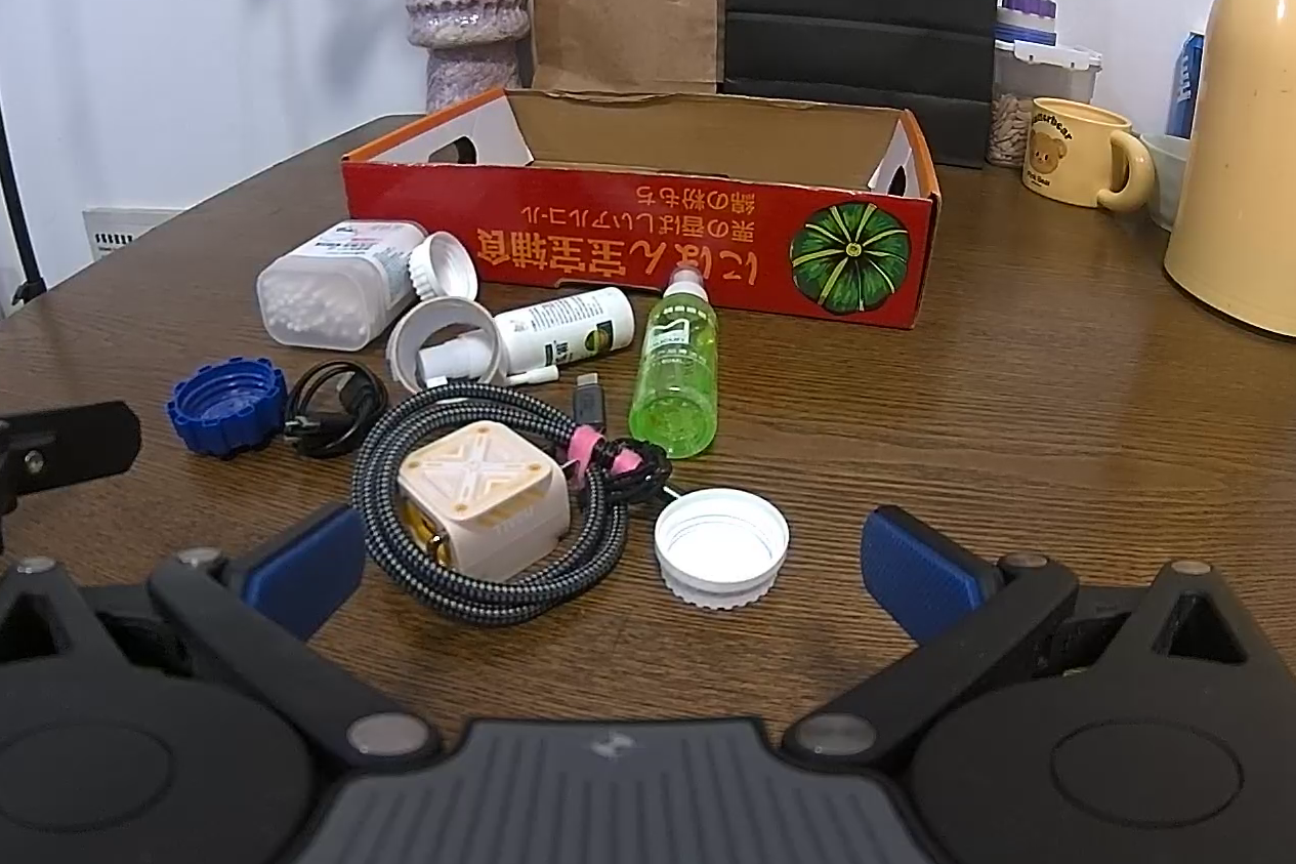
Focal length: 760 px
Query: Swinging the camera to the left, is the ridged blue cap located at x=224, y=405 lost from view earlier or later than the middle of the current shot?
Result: later
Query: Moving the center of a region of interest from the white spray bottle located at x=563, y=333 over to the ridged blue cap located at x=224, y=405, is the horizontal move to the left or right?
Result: left
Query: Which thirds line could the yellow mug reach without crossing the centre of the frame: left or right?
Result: right
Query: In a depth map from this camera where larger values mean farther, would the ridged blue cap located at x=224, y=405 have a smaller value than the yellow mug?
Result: yes
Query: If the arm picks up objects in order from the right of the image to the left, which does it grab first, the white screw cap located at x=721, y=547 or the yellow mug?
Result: the yellow mug
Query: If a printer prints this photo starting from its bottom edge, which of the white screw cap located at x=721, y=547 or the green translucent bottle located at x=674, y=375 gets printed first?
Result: the white screw cap
